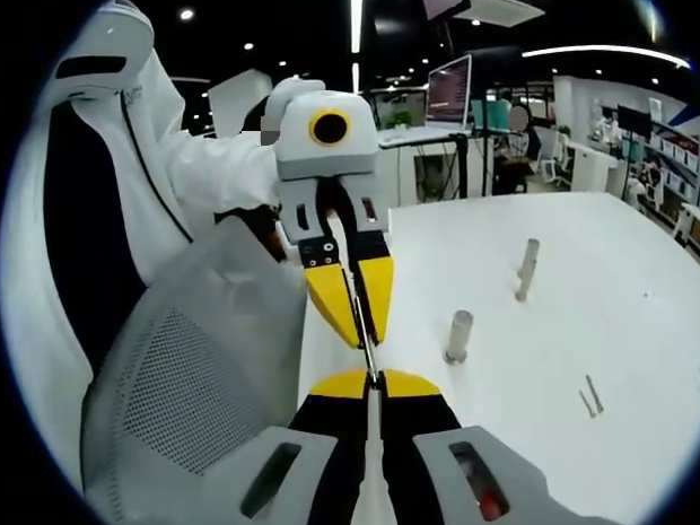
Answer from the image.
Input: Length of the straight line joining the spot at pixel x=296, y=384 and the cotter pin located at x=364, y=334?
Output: 20.6 cm
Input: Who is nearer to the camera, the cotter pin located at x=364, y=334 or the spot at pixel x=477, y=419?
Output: the cotter pin located at x=364, y=334
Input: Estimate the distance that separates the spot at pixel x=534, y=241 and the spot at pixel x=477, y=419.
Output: 24.7 cm
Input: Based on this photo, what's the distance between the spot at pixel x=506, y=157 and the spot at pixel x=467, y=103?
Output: 187.2 cm
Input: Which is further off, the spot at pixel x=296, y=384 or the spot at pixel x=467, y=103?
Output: the spot at pixel x=467, y=103
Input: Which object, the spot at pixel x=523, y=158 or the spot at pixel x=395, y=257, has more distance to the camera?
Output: the spot at pixel x=523, y=158
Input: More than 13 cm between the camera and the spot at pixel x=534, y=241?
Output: yes
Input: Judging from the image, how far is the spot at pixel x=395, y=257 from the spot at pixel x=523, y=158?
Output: 226.9 cm
